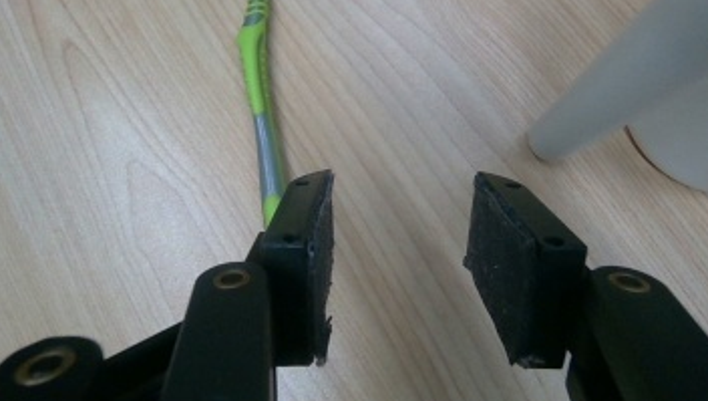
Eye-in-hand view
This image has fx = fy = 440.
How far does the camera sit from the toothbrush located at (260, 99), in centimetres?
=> It's about 16.0 cm away.
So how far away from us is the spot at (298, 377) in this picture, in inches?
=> The depth is 6.1 in.
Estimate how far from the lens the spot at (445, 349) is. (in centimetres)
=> Close to 15.5 cm.
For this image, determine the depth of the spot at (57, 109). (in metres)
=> Somewhere near 0.172 m.
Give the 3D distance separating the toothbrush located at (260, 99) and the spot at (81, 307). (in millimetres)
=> Around 99 mm, point to point.
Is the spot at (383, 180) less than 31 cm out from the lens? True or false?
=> true
